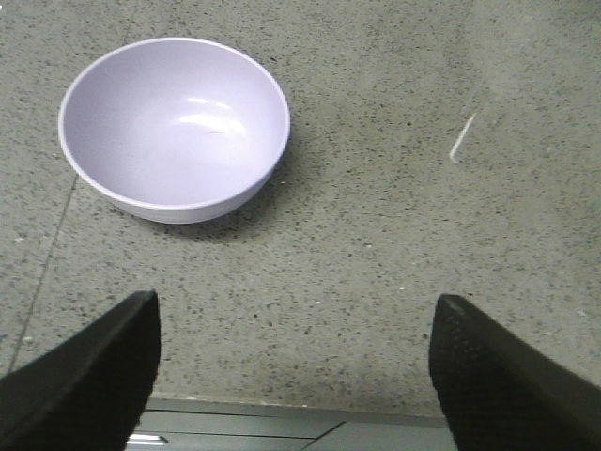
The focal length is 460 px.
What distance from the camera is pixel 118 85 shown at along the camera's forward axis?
30.6 cm

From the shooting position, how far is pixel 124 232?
29.7 cm

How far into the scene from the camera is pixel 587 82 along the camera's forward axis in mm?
427

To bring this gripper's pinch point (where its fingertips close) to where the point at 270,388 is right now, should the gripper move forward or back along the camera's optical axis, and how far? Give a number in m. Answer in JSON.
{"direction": "forward", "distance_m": 0.140}

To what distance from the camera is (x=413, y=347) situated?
0.282 metres

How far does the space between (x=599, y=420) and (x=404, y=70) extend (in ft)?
1.231

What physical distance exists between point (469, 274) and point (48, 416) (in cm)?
28.6

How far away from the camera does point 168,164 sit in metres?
0.317

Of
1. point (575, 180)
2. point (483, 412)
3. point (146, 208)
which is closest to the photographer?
point (483, 412)

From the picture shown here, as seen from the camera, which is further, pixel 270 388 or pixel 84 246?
pixel 84 246

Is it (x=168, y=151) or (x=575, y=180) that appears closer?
(x=168, y=151)

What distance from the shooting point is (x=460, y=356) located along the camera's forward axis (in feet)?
0.336

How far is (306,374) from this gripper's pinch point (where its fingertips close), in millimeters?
159

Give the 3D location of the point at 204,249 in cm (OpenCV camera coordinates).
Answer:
(-6.1, 2.5, 29.8)

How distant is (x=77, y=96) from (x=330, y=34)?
0.232 m

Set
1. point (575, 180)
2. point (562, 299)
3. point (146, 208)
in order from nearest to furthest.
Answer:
point (146, 208) < point (562, 299) < point (575, 180)

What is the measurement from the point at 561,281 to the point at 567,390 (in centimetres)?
27.3

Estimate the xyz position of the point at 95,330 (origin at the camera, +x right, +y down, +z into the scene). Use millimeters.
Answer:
(-40, 24, 93)

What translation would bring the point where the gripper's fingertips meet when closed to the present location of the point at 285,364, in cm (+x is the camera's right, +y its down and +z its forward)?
(-0.8, 5.8, 14.8)

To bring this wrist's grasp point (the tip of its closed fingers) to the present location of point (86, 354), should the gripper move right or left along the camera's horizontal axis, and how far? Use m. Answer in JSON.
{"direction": "left", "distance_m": 0.038}

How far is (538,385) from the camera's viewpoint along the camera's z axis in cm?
7.8

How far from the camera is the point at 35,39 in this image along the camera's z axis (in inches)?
14.82

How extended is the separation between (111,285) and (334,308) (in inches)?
5.33

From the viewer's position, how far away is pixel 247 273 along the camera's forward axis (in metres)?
0.294

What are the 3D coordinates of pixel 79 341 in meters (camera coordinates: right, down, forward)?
(-0.041, 0.025, 0.088)

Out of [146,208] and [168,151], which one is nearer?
[146,208]

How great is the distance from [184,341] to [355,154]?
7.12 inches
